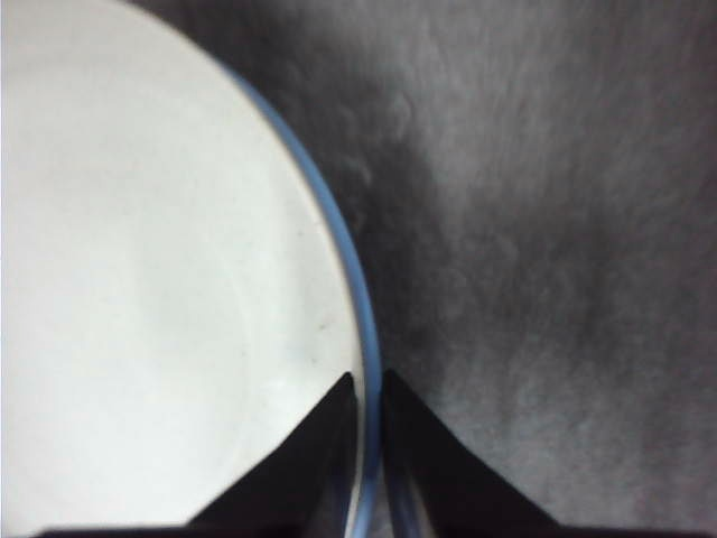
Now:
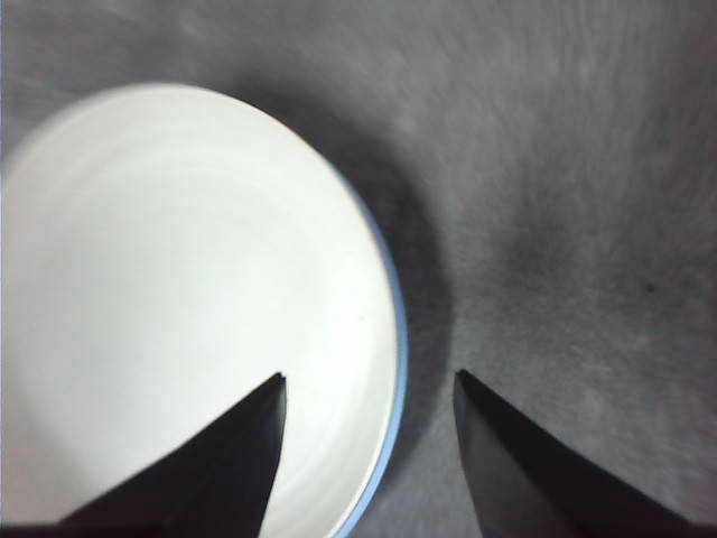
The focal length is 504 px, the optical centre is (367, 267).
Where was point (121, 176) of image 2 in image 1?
out of view
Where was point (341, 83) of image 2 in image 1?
out of view
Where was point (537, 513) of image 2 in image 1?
on the gripper
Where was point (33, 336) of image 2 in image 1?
out of view
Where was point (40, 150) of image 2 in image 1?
out of view
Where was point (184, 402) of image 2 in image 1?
out of view
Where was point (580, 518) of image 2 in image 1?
on the gripper
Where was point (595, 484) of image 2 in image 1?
on the gripper
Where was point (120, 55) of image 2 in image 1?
out of view
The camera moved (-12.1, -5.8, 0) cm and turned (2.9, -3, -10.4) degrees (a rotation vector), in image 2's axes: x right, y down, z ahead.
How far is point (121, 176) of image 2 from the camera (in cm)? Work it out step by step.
In image 1: out of view, so can't triangulate
Depth by eye ≈ 24.1 cm
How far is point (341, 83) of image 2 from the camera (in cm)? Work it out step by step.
In image 1: out of view, so can't triangulate
Depth by eye ≈ 22.5 cm
